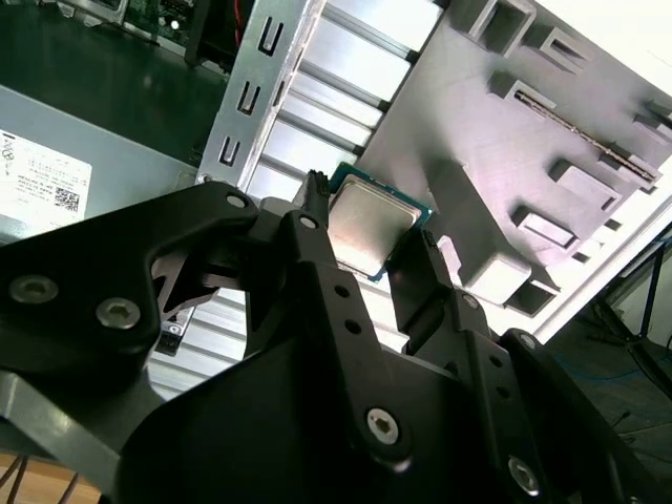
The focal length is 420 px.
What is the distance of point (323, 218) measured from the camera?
0.122m

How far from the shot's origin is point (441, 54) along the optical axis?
291 mm

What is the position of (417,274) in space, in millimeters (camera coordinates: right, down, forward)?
(27, 8, 139)

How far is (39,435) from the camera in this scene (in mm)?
62

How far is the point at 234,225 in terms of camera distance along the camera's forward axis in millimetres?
102

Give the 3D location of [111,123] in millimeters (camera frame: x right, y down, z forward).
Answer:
(-158, -89, 291)

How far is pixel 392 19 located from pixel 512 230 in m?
0.203

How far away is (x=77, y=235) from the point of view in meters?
0.075

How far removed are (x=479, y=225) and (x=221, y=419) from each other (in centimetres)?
22.4

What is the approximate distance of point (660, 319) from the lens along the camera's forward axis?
1378 millimetres

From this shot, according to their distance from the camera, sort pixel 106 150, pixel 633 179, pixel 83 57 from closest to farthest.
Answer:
pixel 106 150 → pixel 83 57 → pixel 633 179

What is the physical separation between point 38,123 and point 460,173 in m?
0.265

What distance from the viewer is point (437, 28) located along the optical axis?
0.930ft

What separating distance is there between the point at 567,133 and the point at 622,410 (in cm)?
205.6

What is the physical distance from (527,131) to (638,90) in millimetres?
81

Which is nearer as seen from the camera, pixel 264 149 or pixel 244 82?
pixel 244 82

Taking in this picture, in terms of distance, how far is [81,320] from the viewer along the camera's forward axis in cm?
6.1

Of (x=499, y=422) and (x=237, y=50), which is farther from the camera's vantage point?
(x=237, y=50)

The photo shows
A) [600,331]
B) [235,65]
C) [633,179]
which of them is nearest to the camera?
[235,65]

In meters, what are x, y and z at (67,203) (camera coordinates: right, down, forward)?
(-0.122, -0.021, 0.187)

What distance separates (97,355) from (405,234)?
0.367 ft

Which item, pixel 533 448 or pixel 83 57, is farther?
pixel 83 57

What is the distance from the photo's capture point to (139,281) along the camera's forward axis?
72 mm
